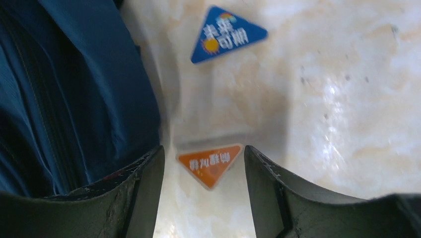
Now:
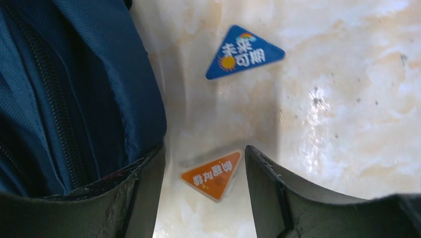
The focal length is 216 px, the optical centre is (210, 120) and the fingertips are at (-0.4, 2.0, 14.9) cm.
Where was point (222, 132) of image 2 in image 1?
[211, 117]
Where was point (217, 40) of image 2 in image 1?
[201, 23]
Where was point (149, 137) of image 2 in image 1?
[137, 128]
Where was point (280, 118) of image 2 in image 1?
[268, 100]
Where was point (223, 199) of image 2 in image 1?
[217, 188]
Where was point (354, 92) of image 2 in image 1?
[343, 69]
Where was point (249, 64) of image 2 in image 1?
[233, 46]
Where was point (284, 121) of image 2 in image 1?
[272, 102]
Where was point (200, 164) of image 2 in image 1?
[197, 150]
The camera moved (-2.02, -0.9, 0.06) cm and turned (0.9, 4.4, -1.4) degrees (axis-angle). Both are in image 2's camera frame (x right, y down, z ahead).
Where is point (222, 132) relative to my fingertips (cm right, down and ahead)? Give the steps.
Match in image 1: (211, 117)
Lens distortion: small
Corrected for the turn = (211, 117) rotated by (-0.9, -4.4, 1.4) degrees = (194, 120)
Shift in x = 194 - 222 = -28 px
Pixels from centre = 194 - 210 = -16 px
Depth = (focal length * move right - pixels from centre * move ahead) / shift = (216 * (-2.02) - (-16) * 0.06) / (-28) = (-436.32 - (-0.96)) / (-28) = -435.36 / (-28) = 15.5 cm
Right of the camera = (x - centre x) * depth / focal length = (222 - 210) * 15.5 / 216 = 0.9 cm
Down from the camera = (y - centre y) * depth / focal length = (132 - 120) * 15.5 / 216 = 0.9 cm
From the fingertips = (right, down, depth) - fingertips = (0.9, 0.9, 15.5) - (-0.4, 2.0, 14.9) = (1.3, -1.1, 0.6) cm
Between the fingers? maybe
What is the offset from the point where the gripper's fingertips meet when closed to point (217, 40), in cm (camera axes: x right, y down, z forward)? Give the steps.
Match in image 1: (201, 23)
Lens distortion: small
Corrected for the turn = (201, 23) rotated by (-0.9, -4.4, 1.4) degrees = (187, 26)
Shift in x = 187 - 217 = -30 px
Pixels from centre = 187 - 210 = -23 px
Depth = (focal length * move right - pixels from centre * move ahead) / shift = (216 * (-2.02) - (-23) * 0.06) / (-30) = (-436.32 - (-1.38)) / (-30) = -434.94 / (-30) = 14.5 cm
Right of the camera = (x - centre x) * depth / focal length = (217 - 210) * 14.5 / 216 = 0.5 cm
Down from the camera = (y - centre y) * depth / focal length = (40 - 120) * 14.5 / 216 = -5.4 cm
From the fingertips = (right, down, depth) - fingertips = (0.5, -5.4, 14.5) - (-0.4, 2.0, 14.9) = (0.9, -7.4, -0.4) cm
Between the fingers? no
